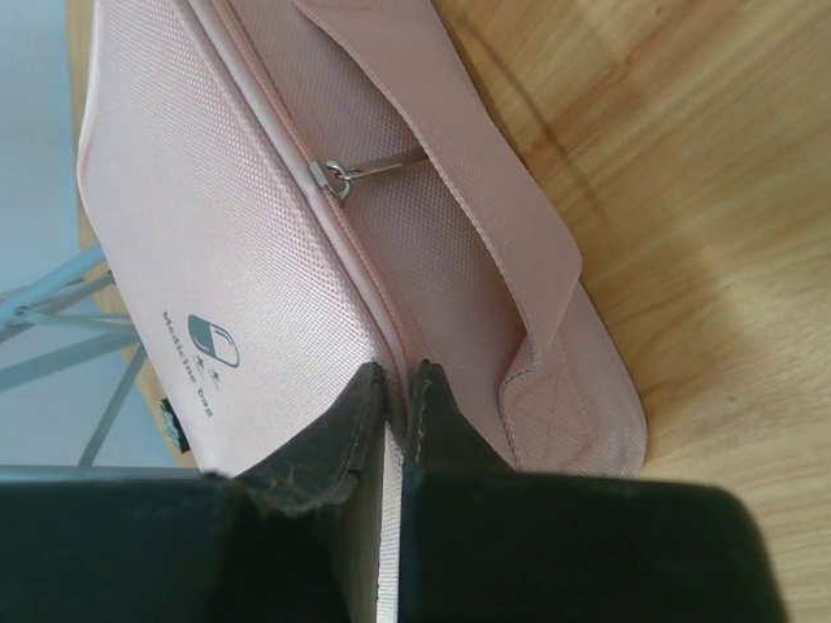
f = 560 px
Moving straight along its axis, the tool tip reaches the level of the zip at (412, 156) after 5.5cm.
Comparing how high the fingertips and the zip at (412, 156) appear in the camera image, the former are lower.
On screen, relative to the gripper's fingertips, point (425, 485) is lower.
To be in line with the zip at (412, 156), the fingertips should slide 0.4cm right.
